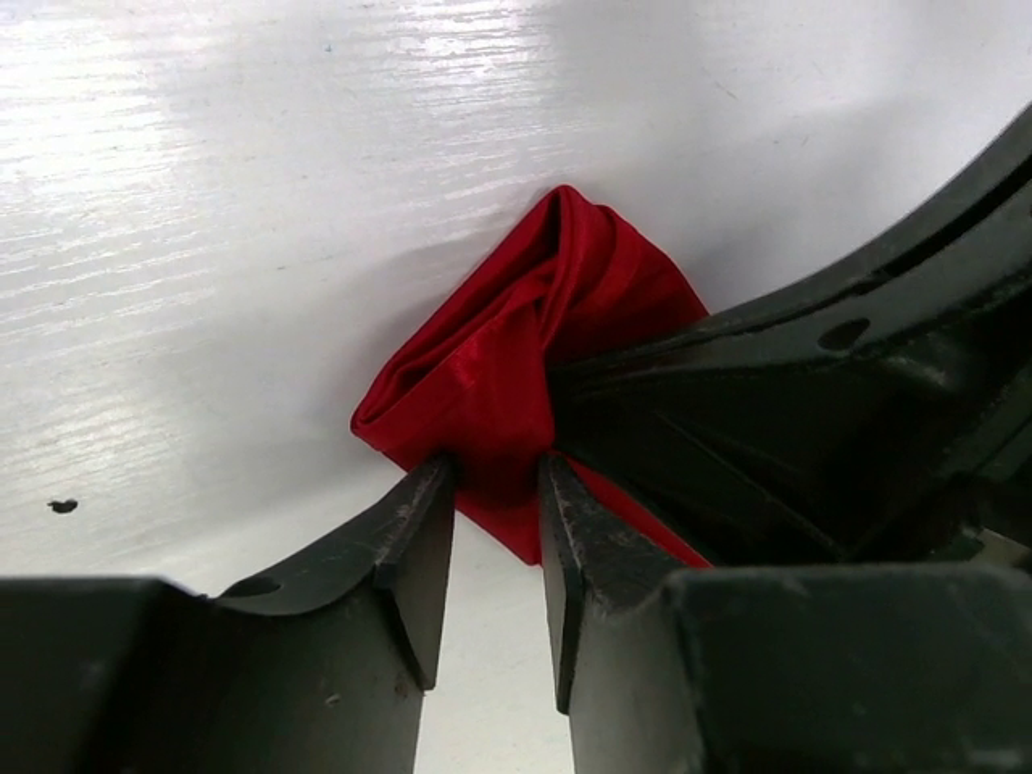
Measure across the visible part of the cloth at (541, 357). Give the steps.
Physical size ≈ 7.1 cm
Endpoints: (462, 463), (636, 231)
Size in the image = √((636 - 462)² + (463 - 231)²) = 290 px
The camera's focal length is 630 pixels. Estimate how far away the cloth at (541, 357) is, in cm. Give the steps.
Distance = focal length × physical size / size in the image = 630 × 7.1 / 290 = 15.4 cm
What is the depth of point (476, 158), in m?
0.146
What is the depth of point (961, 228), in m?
0.105
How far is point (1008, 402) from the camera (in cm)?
9.3
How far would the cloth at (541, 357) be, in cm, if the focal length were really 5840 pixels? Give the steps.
Distance = focal length × physical size / size in the image = 5840 × 7.1 / 290 = 143.0 cm
